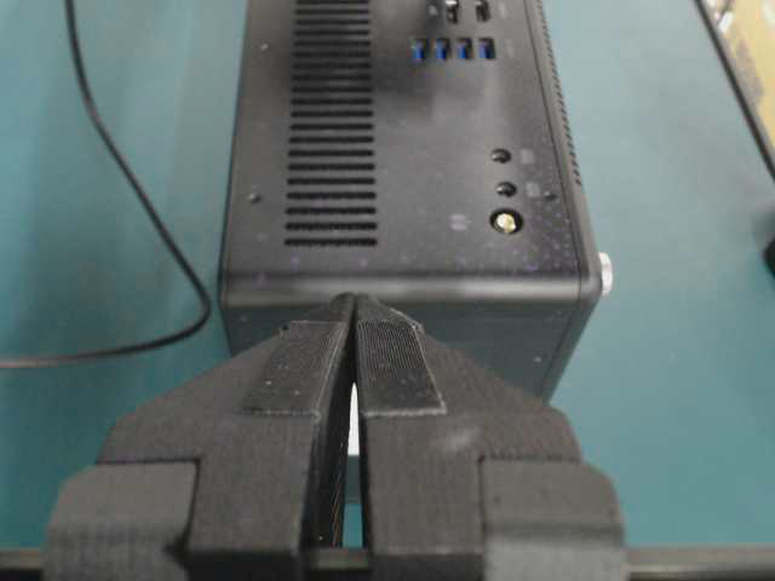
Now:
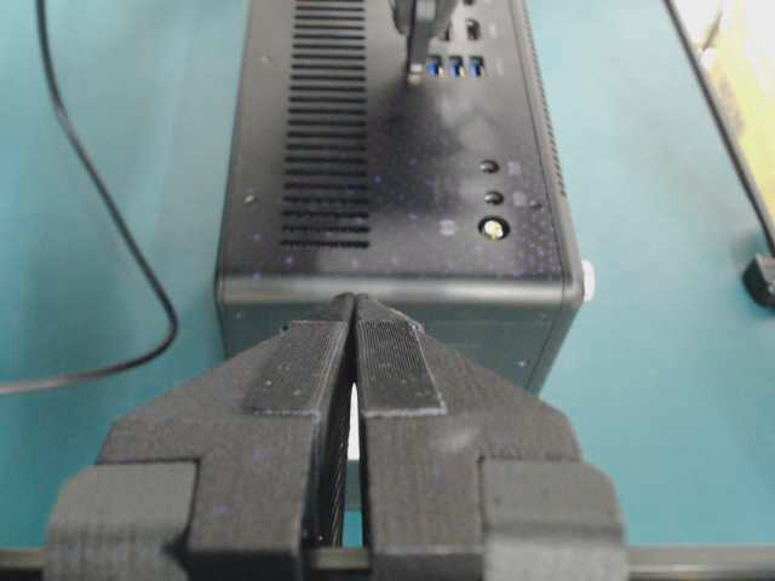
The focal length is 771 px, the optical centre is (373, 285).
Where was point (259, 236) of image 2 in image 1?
[263, 236]
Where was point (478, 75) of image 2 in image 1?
[488, 58]
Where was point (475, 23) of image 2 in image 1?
[484, 3]
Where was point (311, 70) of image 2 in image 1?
[314, 58]
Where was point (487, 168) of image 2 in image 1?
[498, 158]
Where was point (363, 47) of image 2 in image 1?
[368, 32]
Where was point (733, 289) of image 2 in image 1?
[755, 270]
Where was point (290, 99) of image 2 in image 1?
[292, 90]
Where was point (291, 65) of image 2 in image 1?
[293, 54]
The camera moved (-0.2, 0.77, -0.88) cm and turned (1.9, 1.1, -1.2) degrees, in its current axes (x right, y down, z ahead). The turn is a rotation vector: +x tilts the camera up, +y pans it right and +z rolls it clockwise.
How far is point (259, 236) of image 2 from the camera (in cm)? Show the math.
Match in image 1: (263, 236)
Lens distortion: small
Without the rotation = (263, 236) rotated by (-1.9, -1.1, 1.2) degrees = (249, 259)
Disparity in y = 259 - 236 = 23 px
Pixels from centre = 259 - 285 = -26 px
Depth = (focal length × move down - pixels from centre × move ahead) / disparity = (771 × 0.77 - (-26) × (-0.88)) / 23 = (593.67 - 22.88) / 23 = 570.79 / 23 = 24.8 cm
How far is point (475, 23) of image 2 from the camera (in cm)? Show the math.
Match in image 1: (484, 3)
Lens distortion: small
Without the rotation = (484, 3) rotated by (-1.9, -1.1, 1.2) degrees = (473, 35)
Disparity in y = 35 - 23 = 12 px
Pixels from centre = 35 - 285 = -250 px
Depth = (focal length × move down - pixels from centre × move ahead) / disparity = (771 × 0.77 - (-250) × (-0.88)) / 12 = (593.67 - 220) / 12 = 373.67 / 12 = 31.1 cm
